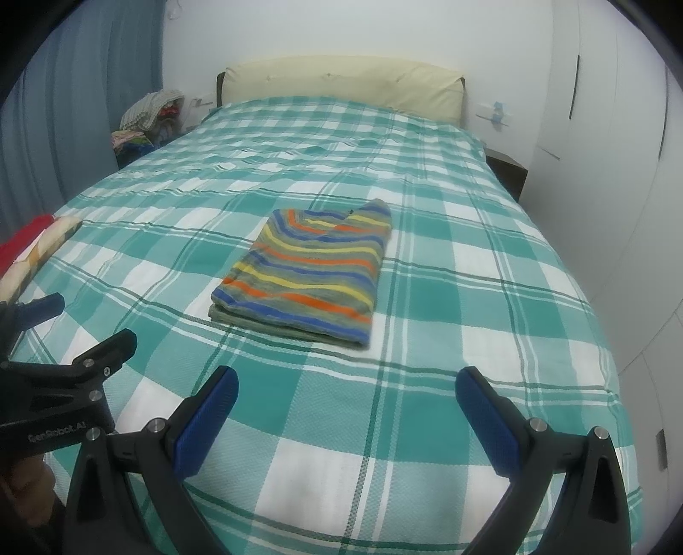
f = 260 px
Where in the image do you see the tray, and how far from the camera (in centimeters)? Not in this picture
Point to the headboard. (342,81)
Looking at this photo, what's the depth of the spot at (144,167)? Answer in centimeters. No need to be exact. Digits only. 85
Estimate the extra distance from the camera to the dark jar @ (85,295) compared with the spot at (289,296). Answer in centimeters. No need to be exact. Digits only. Not visible
